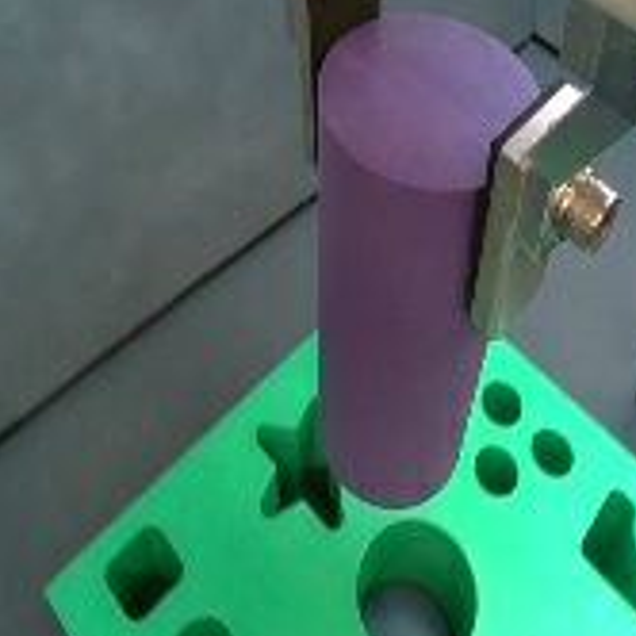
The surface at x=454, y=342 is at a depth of 14 cm.
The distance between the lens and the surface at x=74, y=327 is 37 cm.
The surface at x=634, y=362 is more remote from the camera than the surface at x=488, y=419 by 8 cm.
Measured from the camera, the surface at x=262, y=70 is 43 cm away.
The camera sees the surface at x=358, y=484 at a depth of 18 cm.
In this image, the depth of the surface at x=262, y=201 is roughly 44 cm.
